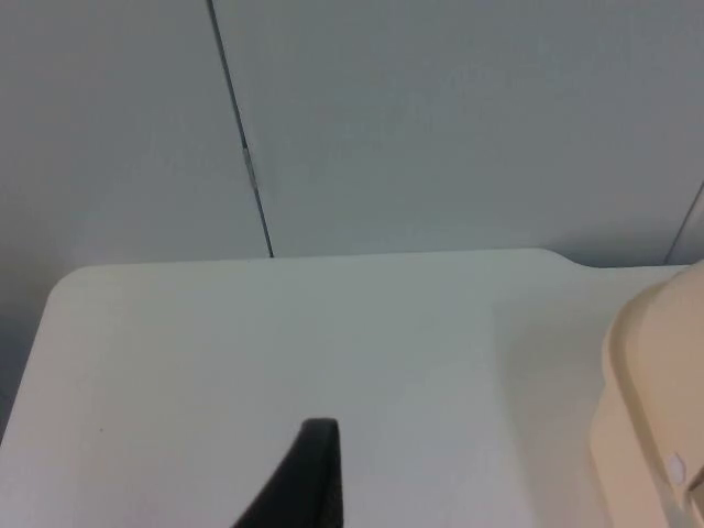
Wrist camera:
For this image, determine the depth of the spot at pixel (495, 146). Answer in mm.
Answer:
about 564 mm
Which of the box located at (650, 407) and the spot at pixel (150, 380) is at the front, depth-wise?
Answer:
the box located at (650, 407)
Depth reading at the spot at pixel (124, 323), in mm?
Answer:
about 636 mm
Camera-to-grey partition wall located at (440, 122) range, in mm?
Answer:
about 541 mm
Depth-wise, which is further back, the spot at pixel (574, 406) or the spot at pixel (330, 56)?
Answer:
the spot at pixel (574, 406)
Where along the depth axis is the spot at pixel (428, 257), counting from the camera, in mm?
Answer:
about 672 mm
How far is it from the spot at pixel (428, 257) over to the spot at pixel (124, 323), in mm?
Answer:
about 298 mm
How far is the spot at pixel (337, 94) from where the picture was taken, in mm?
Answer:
about 514 mm
